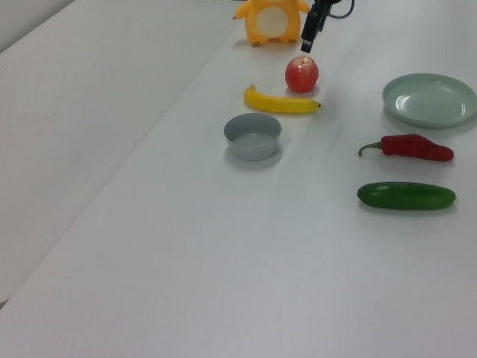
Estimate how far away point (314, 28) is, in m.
1.153
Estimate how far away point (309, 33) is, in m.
1.180
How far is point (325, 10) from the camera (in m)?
1.178
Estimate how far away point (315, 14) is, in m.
1.141
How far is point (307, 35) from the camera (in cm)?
117.0
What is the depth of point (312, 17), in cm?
114.2
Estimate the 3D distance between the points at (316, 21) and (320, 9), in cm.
3.4
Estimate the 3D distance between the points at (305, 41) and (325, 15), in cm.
6.7
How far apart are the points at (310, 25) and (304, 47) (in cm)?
6.8
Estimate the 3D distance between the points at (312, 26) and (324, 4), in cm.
5.0
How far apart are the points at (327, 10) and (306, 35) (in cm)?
6.9
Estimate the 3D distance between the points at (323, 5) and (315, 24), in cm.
4.3
